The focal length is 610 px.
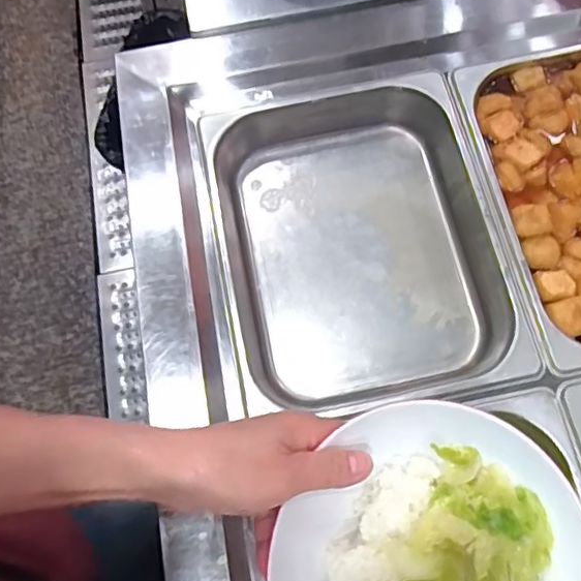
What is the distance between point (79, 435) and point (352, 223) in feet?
1.20

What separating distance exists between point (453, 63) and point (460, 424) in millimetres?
380

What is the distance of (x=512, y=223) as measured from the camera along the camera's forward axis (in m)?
0.57

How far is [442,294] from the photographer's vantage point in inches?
23.98

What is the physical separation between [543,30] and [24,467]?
0.61 meters

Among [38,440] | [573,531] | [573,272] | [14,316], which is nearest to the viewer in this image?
[38,440]

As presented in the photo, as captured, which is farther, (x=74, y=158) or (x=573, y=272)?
(x=74, y=158)

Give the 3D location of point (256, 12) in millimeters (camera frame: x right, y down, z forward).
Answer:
(-35, -291, 614)

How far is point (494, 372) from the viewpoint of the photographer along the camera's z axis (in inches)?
20.89

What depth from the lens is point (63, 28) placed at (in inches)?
60.94

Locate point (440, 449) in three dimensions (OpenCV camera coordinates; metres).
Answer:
(0.100, 0.104, 0.417)

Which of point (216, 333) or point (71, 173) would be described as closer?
point (216, 333)

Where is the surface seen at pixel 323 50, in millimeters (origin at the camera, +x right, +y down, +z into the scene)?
(34, -251, 615)

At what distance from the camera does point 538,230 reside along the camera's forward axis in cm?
56.3

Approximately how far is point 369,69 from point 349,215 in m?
0.15

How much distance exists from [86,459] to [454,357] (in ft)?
1.19

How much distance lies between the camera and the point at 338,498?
1.388 feet

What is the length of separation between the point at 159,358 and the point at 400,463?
22.5 centimetres

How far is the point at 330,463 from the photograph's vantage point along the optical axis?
38.2 cm

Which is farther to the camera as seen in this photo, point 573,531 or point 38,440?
point 573,531

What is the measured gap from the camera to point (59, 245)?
1401mm

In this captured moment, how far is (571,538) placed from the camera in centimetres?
39.9

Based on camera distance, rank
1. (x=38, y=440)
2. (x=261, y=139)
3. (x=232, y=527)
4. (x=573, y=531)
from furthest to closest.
(x=261, y=139), (x=232, y=527), (x=573, y=531), (x=38, y=440)
